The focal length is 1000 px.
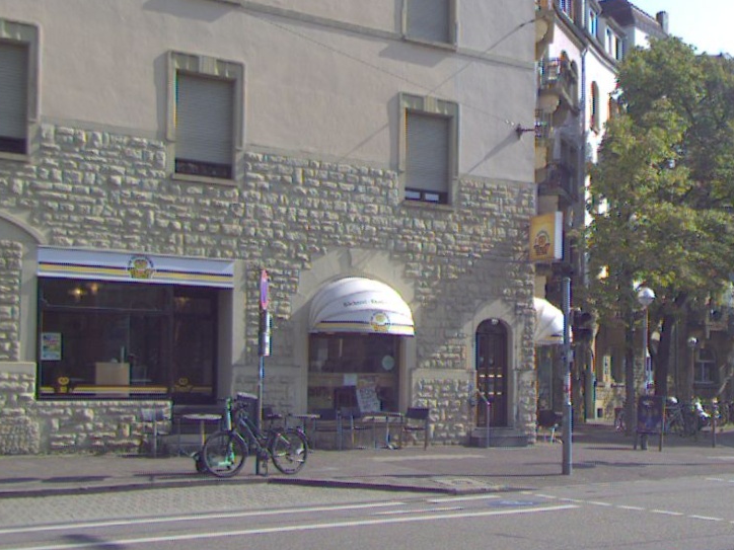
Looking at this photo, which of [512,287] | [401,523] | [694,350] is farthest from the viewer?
[694,350]

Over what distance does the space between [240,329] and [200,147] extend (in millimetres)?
3500

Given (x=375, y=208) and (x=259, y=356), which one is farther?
(x=375, y=208)

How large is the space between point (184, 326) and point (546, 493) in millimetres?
13324

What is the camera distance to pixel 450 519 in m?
10.8

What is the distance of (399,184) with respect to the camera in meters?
22.2

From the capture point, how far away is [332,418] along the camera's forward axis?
20502mm

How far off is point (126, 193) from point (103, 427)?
4.18m

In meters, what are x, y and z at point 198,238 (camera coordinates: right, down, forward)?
(-3.21, -0.64, 19.74)

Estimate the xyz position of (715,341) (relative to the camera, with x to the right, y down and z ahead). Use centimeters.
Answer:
(1831, 333, 5094)

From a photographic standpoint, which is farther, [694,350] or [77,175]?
[694,350]

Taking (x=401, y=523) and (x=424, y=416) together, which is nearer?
(x=401, y=523)

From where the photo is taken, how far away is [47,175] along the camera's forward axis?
61.1 ft

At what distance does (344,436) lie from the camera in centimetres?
2070

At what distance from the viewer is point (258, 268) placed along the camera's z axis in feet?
53.7

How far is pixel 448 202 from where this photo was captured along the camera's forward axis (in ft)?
73.4

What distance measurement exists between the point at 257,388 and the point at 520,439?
602cm

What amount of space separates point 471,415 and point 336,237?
16.7 ft

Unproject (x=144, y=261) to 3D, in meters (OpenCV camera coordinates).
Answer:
(-4.11, -0.21, 19.20)

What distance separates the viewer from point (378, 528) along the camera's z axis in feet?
33.1

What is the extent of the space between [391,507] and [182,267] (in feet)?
28.7

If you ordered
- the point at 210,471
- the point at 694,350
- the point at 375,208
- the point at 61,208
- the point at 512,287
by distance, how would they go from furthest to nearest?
the point at 694,350, the point at 512,287, the point at 375,208, the point at 61,208, the point at 210,471

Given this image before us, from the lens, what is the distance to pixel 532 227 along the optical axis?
22802 mm
